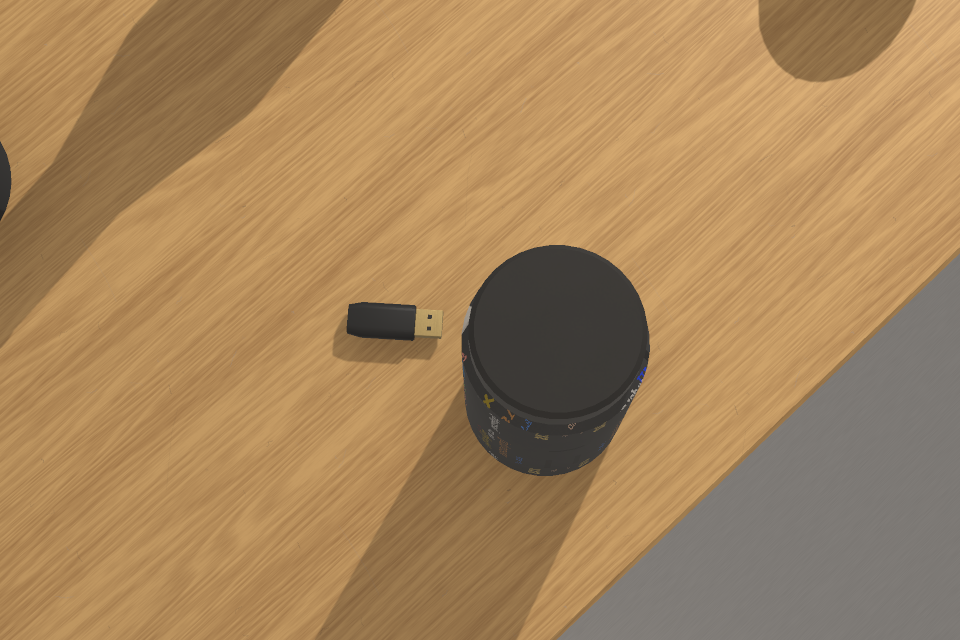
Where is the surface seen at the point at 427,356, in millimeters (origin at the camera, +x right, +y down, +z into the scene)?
(-23, 16, 651)

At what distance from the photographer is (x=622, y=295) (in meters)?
0.523

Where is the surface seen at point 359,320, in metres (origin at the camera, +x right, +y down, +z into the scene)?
(-0.053, 0.000, 0.646)

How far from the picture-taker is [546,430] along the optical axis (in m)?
0.530

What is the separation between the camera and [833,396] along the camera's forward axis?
140.8 centimetres

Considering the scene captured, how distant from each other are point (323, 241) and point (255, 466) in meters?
0.106

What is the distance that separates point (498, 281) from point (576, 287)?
28 millimetres

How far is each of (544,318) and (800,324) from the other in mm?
179

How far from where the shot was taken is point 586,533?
0.632m

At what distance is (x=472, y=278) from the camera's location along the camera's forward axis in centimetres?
66.0

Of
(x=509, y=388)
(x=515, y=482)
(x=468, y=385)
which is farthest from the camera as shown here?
(x=515, y=482)

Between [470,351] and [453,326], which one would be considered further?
[453,326]

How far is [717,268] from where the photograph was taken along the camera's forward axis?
26.00 inches

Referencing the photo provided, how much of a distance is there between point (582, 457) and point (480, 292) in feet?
0.356

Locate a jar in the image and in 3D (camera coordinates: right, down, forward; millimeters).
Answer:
[552, 358], at (26, 14, 518)

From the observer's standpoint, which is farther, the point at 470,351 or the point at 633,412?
the point at 633,412

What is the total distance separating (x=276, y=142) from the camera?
0.676 meters

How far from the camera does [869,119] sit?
678mm
